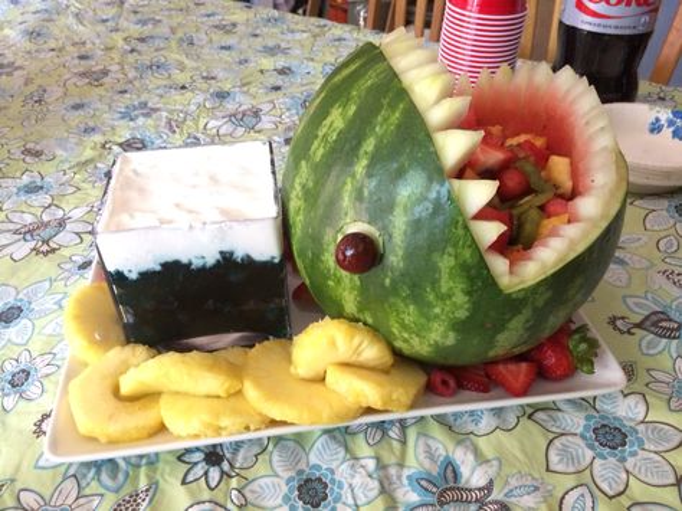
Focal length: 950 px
Question: Estimate depth: the strawberry @ (564, 353).
(1) 69.3 centimetres
(2) 10.9 centimetres
(3) 20.1 centimetres
(4) 37.4 centimetres
Answer: (1)

Question: Please tell me the depth of the blueberry in jello as seen from the camera.
(1) 145.7 centimetres
(2) 66.3 centimetres
Answer: (2)

Question: Is the red plastic cup @ (478, 55) more in the foreground than the white rectangular platter?
(1) No
(2) Yes
Answer: (1)

Question: If you measured from the camera, how much farther would the spot at (59, 285) be than the spot at (468, 313)?
(1) 37.5 centimetres
(2) 71.3 centimetres
(3) 19.7 centimetres
(4) 10.4 centimetres
Answer: (3)

